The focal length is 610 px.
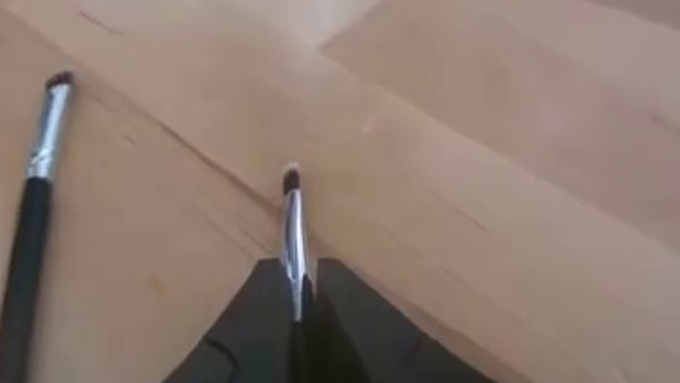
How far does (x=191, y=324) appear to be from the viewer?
0.097m

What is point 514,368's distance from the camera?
3.93 inches

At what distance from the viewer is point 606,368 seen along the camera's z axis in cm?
10.2

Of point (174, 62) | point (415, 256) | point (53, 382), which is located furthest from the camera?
point (174, 62)

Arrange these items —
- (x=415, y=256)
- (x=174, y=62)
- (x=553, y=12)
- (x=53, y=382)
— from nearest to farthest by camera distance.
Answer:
(x=53, y=382)
(x=415, y=256)
(x=174, y=62)
(x=553, y=12)

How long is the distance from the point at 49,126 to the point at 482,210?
3.46 inches

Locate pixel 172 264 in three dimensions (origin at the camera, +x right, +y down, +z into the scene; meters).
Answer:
(-0.029, 0.013, 0.104)

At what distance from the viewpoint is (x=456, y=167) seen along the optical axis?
12.5 cm

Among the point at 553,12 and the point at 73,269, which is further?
the point at 553,12

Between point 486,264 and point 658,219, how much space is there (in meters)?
0.035

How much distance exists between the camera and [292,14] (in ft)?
0.495

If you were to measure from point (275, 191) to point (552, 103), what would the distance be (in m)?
0.064

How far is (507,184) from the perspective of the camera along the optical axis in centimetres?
12.3

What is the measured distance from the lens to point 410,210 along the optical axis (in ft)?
0.383

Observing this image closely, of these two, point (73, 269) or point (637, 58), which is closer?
point (73, 269)

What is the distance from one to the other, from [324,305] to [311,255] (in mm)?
21

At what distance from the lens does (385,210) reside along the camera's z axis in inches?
4.58

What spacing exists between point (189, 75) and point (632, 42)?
0.104m

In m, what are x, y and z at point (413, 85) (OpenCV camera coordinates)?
(0.016, -0.024, 0.139)

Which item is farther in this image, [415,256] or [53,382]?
[415,256]

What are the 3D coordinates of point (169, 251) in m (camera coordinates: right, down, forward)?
(-0.031, 0.011, 0.105)

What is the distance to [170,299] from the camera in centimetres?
9.9

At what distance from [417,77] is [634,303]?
6.2 cm
